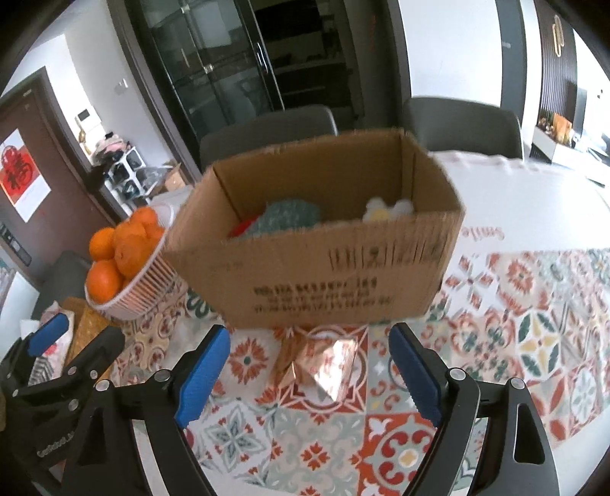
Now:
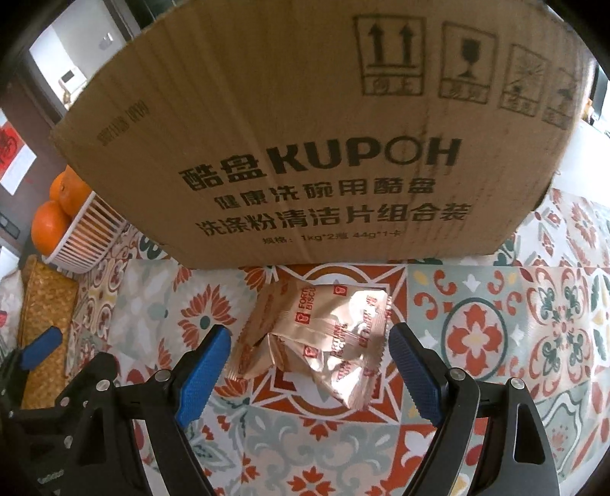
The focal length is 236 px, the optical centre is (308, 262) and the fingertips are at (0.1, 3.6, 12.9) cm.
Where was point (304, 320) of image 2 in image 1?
[310, 356]
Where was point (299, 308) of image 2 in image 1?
[307, 350]
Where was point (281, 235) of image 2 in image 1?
[297, 313]
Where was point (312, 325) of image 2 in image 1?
[314, 358]
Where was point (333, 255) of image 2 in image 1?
[325, 320]
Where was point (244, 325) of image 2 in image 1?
[276, 360]
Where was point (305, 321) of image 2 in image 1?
[311, 357]
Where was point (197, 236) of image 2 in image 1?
[249, 312]
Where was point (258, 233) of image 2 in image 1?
[285, 312]
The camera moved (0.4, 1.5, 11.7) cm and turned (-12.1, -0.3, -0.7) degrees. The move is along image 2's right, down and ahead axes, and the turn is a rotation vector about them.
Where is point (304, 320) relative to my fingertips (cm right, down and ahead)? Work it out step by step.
Same point in image 1: (310, 356)
Lens distortion: too large to triangulate
Depth by eye ≈ 11.1 cm
Right of the camera = (x - centre x) * depth / focal length = (304 - 308) * 11.1 / 236 = -0.2 cm
Down from the camera = (y - centre y) * depth / focal length = (320 - 262) * 11.1 / 236 = 2.7 cm
From the fingertips = (right, down, depth) - fingertips = (-0.2, 2.7, 11.1) - (0.1, 3.6, 12.9) = (-0.3, -0.9, -1.8) cm
Between the fingers? maybe
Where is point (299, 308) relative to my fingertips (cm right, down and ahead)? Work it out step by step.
Same point in image 1: (307, 350)
Lens distortion: too large to triangulate
Depth by eye ≈ 11.4 cm
Right of the camera = (x - centre x) * depth / focal length = (299 - 308) * 11.4 / 236 = -0.4 cm
Down from the camera = (y - centre y) * depth / focal length = (308 - 262) * 11.4 / 236 = 2.2 cm
From the fingertips = (right, down, depth) - fingertips = (-0.4, 2.2, 11.4) - (0.1, 3.6, 12.9) = (-0.5, -1.4, -1.5) cm
Between the fingers? maybe
